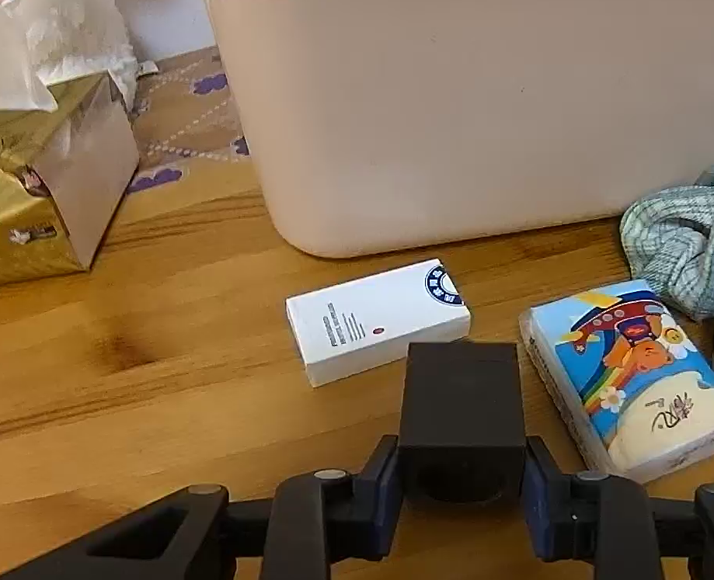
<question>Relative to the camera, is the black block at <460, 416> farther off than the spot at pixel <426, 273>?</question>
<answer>nope</answer>
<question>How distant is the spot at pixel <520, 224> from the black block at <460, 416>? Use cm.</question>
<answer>I'd say 11.3cm.</answer>
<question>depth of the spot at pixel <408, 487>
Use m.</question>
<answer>Depth: 0.138m.</answer>
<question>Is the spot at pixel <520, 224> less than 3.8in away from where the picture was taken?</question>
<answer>nope</answer>
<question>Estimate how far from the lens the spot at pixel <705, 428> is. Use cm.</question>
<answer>14.5cm, roughly.</answer>
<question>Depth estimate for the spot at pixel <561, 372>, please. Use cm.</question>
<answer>Its depth is about 17.0cm.</answer>
